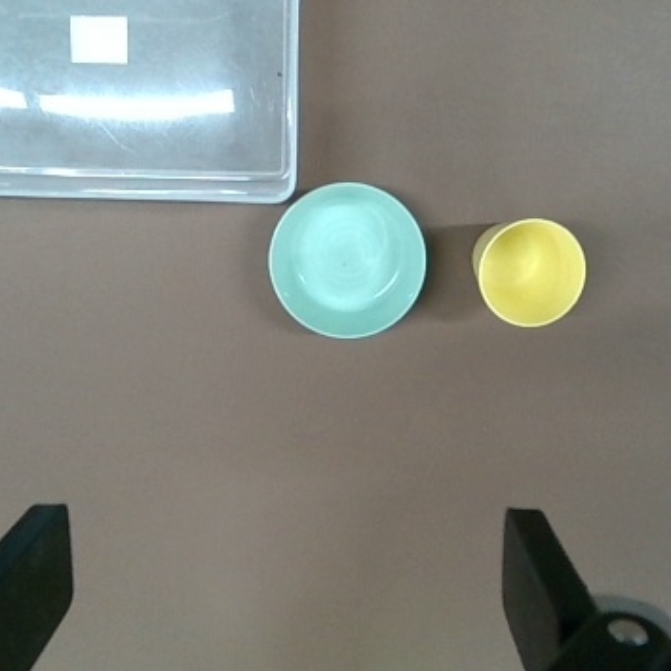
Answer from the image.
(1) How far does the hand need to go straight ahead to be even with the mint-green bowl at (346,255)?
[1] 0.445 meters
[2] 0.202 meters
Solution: [1] 0.445 meters
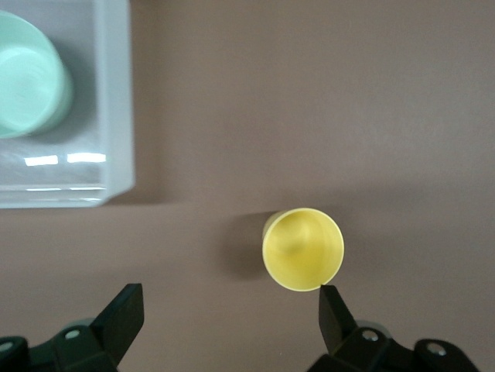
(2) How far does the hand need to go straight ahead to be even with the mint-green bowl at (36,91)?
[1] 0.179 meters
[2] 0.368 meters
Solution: [1] 0.179 meters
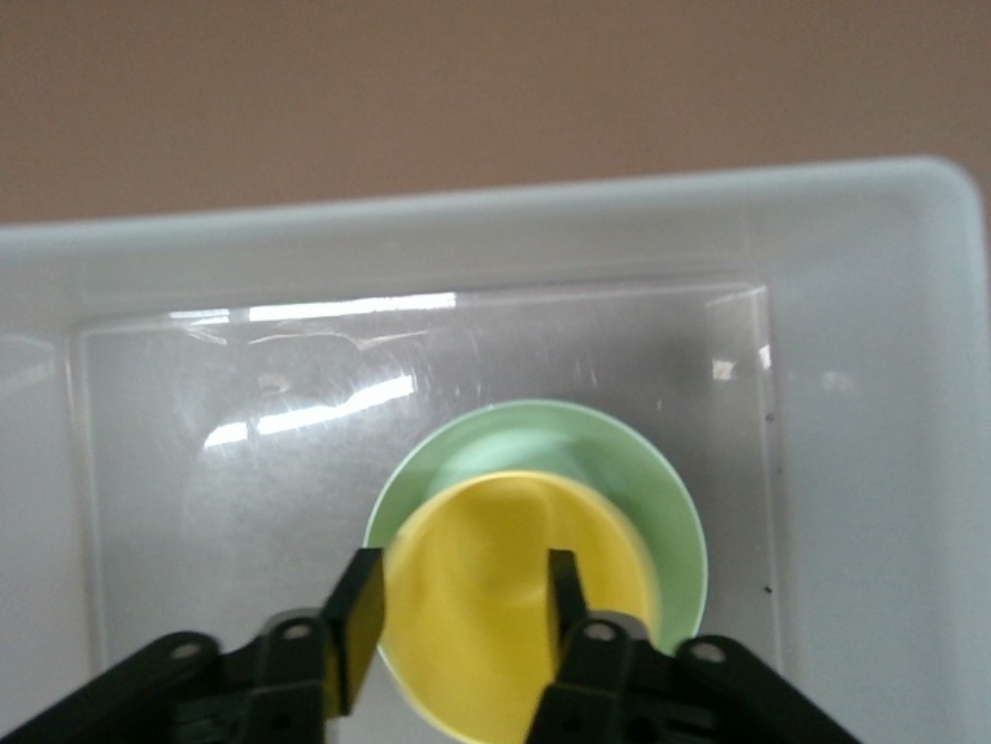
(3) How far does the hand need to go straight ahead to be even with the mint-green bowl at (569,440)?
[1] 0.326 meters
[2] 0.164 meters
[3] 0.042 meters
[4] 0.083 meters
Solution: [4] 0.083 meters
